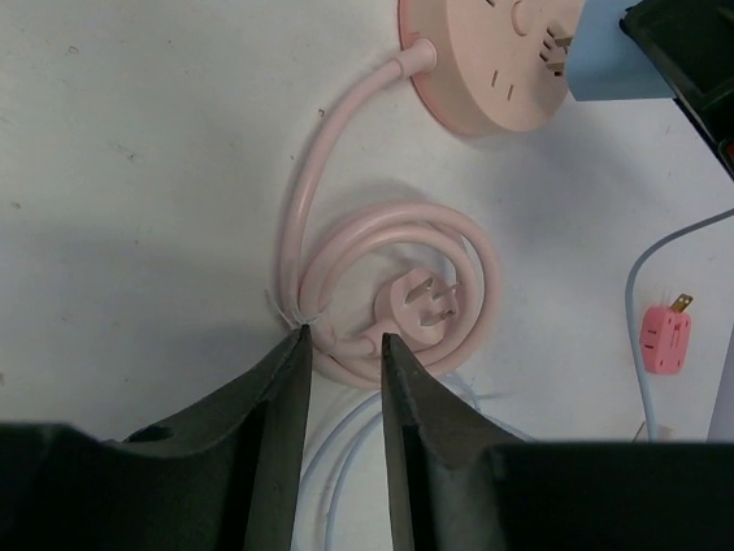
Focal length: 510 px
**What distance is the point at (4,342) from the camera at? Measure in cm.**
Around 14.7 cm.

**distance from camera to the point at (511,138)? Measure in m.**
Around 0.281 m.

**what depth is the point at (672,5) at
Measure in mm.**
Around 183 mm.

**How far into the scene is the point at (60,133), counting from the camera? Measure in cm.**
Around 14.9 cm.

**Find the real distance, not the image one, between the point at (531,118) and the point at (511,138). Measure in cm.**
Around 3.7 cm.

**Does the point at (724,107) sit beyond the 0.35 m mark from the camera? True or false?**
False.

